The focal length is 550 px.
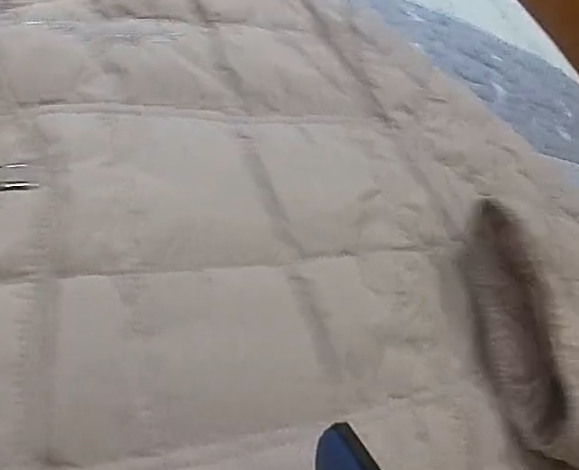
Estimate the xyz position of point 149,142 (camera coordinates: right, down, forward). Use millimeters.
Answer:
(-49, -33, 191)

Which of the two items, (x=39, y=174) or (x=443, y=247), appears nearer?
(x=39, y=174)

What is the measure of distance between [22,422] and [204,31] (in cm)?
19.2

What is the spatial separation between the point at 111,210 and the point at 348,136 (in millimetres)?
125

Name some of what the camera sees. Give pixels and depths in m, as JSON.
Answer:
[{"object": "grey bedspread", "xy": [565, 95], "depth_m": 0.504}, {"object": "pink quilted jacket", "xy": [35, 275], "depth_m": 0.143}]

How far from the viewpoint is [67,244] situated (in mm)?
154

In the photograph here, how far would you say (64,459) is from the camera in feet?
0.40

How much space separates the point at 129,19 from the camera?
22.7 centimetres

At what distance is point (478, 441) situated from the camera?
19.5 cm

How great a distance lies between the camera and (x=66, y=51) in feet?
0.65

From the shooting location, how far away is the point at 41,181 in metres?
0.16

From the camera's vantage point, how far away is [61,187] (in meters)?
0.16

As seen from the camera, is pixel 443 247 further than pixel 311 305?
Yes

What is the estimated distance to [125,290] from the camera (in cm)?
15.5

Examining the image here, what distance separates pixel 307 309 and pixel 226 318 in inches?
1.24

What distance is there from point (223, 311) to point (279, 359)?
2.3 cm

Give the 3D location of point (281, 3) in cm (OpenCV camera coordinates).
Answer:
(0.2, -13.1, 29.8)

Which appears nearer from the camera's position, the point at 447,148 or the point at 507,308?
the point at 507,308
